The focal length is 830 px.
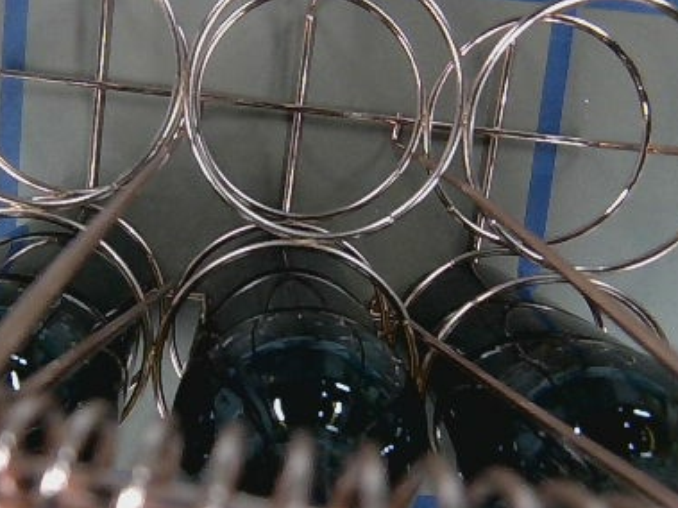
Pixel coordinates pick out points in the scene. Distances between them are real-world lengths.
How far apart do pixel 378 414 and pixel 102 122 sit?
0.692 ft

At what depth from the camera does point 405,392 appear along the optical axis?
0.707 ft

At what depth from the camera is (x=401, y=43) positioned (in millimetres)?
362

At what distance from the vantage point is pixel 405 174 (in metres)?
0.369

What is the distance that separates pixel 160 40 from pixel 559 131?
0.178 meters

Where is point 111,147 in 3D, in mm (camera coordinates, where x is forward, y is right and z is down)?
(356, -99, -47)

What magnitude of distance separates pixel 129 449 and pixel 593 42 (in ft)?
0.899

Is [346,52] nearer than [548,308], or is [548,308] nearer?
[548,308]

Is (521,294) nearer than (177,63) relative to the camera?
Yes

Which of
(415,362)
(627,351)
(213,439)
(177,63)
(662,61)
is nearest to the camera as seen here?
(213,439)

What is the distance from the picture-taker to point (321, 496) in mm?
180

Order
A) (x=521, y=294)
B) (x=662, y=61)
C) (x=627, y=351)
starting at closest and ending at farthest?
(x=627, y=351)
(x=521, y=294)
(x=662, y=61)

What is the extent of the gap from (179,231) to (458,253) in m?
0.125

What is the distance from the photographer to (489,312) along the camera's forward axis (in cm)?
28.9

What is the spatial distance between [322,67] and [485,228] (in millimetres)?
101

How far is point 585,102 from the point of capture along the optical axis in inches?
14.75

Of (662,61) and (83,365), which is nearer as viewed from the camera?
(83,365)

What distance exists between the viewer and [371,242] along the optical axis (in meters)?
0.372

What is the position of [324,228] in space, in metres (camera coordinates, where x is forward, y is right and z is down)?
(0.368, -0.007, -0.011)

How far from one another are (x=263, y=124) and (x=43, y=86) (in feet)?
0.316

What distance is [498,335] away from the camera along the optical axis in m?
0.266

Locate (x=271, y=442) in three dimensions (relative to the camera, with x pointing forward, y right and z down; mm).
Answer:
(193, -16, 45)

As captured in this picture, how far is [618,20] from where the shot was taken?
37.1 centimetres
